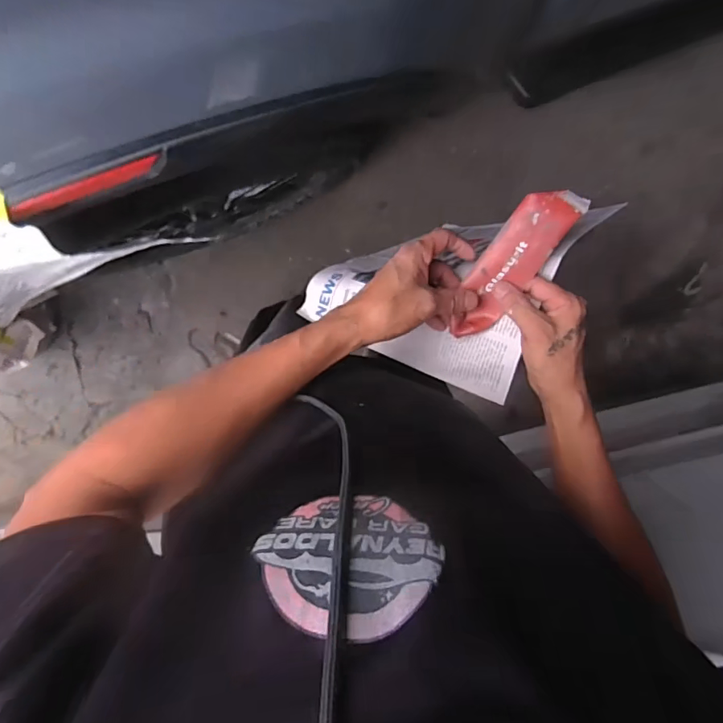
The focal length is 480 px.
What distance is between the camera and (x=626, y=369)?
147.1 cm

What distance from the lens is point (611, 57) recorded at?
1.06 meters

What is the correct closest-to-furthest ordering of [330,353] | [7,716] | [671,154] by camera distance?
[7,716] < [330,353] < [671,154]

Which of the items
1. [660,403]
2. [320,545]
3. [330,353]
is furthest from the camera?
[660,403]

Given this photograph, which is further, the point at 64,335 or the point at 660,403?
the point at 64,335

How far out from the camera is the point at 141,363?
1.39 metres

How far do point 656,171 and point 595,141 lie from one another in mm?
225

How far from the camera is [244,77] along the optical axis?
54.8cm

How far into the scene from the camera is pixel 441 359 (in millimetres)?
522

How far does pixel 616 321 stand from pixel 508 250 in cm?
118.4

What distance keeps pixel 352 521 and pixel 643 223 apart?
1.54 meters

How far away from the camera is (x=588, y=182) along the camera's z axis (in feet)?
4.52

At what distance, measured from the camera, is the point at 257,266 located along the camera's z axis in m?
1.35

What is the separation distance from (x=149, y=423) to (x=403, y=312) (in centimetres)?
22.0

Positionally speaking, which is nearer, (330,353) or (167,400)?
(167,400)

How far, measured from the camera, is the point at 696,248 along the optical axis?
1427 millimetres

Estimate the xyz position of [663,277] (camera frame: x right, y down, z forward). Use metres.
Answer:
(0.958, -0.269, 1.468)

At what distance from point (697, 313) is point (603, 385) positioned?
1.252 ft

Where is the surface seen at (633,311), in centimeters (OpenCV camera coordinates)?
(87.1, -16.4, 149.4)

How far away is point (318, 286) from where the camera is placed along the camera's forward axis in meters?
0.62

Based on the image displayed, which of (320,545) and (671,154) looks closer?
(320,545)

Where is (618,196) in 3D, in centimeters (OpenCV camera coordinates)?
(77.0, -49.7, 138.0)

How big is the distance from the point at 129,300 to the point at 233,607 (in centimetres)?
128.7
